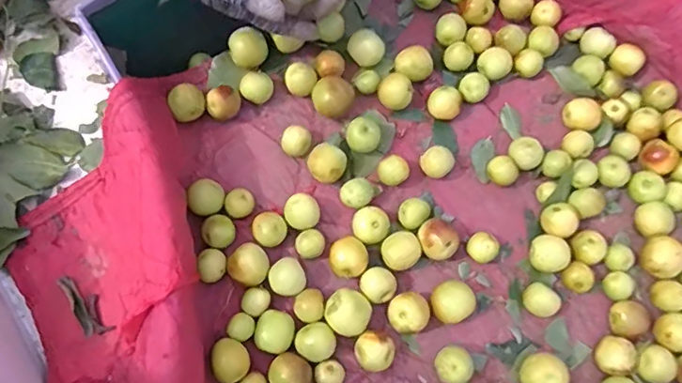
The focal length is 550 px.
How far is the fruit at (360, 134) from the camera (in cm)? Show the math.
Edges: (363, 116), (363, 153)
True size ≈ 3.6 cm
Size in the image = 153 - 116 = 37 px
Distance from the camera = focal length · true size / size in the image = 550 · 3.6 / 37 = 53.5 cm
